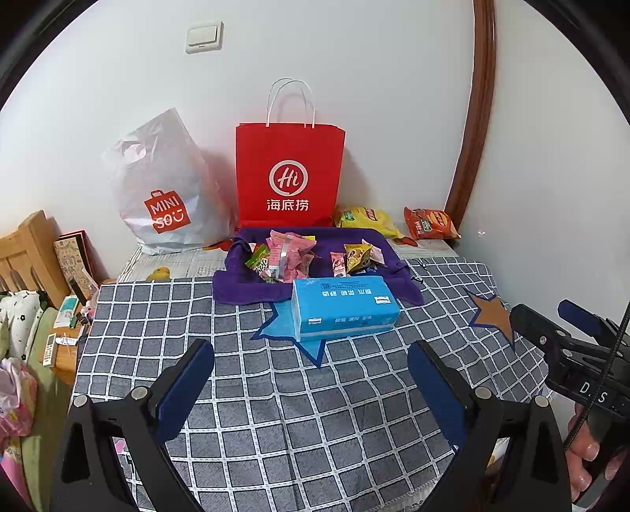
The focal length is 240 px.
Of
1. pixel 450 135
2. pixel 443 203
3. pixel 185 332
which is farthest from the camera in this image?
pixel 443 203

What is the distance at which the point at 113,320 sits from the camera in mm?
327

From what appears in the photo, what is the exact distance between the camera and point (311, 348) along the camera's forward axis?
35.3 cm

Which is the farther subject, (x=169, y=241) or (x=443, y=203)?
(x=443, y=203)

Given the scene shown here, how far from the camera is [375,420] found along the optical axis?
0.861 ft

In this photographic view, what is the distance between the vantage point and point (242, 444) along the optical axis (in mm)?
226

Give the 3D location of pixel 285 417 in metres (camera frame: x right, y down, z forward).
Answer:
(-0.031, 0.176, 0.259)

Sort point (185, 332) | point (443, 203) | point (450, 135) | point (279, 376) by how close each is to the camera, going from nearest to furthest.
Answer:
point (279, 376), point (185, 332), point (450, 135), point (443, 203)

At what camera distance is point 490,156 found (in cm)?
54.5

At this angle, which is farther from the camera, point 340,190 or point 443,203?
point 443,203

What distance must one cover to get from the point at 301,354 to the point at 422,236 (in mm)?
533

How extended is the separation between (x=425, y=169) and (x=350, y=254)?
44.1 centimetres

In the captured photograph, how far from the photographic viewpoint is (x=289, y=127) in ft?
1.404

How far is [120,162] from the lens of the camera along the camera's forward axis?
0.329m

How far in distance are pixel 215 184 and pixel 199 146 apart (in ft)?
0.408

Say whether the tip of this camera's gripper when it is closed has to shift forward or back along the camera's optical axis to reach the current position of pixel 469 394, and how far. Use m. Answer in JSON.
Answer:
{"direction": "back", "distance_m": 0.067}

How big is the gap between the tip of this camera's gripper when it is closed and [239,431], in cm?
20.7

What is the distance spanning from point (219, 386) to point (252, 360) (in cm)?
6.2

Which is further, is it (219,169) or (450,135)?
(450,135)

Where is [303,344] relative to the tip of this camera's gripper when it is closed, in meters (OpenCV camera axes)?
(-0.011, 0.073, 0.228)

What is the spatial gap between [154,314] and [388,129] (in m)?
0.704

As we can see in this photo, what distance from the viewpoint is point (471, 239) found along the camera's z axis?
69.9cm

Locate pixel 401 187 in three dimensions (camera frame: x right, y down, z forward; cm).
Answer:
(28.0, -26.8, 68.4)

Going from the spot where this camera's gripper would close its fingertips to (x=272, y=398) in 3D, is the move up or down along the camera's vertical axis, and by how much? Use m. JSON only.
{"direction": "down", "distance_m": 0.125}

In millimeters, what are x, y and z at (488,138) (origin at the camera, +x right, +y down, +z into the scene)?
(569, -434, 528)

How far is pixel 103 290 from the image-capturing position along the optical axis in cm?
35.4

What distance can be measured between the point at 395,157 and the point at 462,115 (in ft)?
0.992
